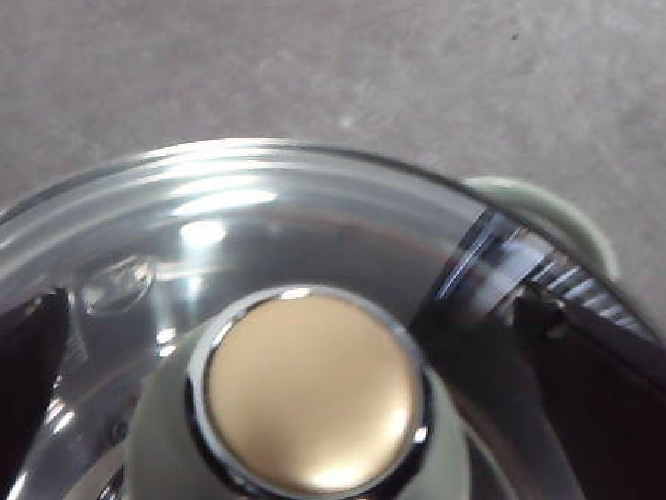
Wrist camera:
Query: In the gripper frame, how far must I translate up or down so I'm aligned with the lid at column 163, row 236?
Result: Go 0.030 meters down.
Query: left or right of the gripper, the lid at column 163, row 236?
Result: For the lid at column 163, row 236, it's left.
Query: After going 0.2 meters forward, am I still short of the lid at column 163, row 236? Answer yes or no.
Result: no
